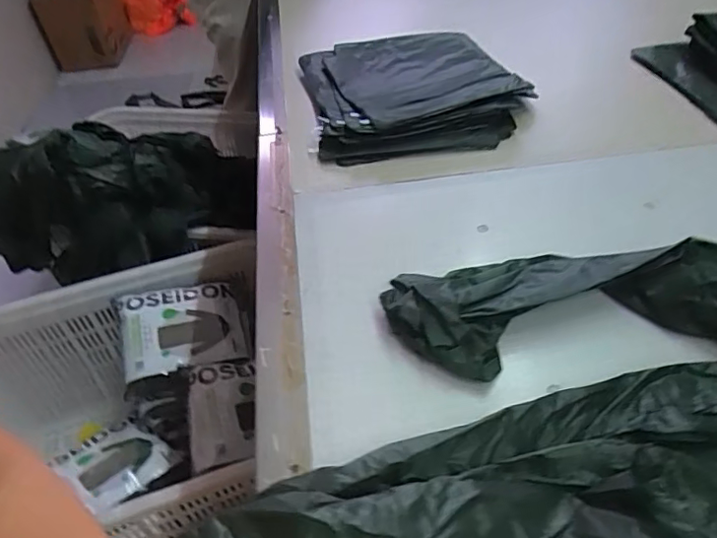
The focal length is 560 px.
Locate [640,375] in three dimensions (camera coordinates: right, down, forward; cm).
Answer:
(26.5, 10.0, 52.3)

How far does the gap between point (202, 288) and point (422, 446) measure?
920 millimetres

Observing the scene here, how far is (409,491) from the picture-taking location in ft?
1.38

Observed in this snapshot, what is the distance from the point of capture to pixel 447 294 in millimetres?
573

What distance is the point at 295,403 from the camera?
1.785 feet

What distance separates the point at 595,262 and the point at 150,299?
0.96m

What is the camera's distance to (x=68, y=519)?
0.29m

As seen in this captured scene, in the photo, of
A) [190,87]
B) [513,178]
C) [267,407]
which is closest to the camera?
[267,407]

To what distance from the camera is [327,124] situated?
0.84 m

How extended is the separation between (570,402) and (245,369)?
767mm

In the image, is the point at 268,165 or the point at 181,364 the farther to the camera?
the point at 181,364

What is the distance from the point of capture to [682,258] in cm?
57.5

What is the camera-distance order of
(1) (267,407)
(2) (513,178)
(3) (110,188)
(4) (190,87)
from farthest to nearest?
(4) (190,87)
(3) (110,188)
(2) (513,178)
(1) (267,407)

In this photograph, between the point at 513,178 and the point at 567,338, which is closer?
the point at 567,338

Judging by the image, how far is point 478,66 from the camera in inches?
38.22

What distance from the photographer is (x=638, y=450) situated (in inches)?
17.97

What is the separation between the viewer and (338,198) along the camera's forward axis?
77.1 cm

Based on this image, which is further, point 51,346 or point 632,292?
point 51,346

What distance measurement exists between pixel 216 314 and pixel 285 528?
889mm

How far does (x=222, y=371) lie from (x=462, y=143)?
654 mm

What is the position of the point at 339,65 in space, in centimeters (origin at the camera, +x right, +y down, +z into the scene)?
(-3.4, -36.2, 99.1)

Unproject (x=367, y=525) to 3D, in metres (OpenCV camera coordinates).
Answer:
(0.007, 0.180, 0.390)

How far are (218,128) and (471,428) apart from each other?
1.43 m
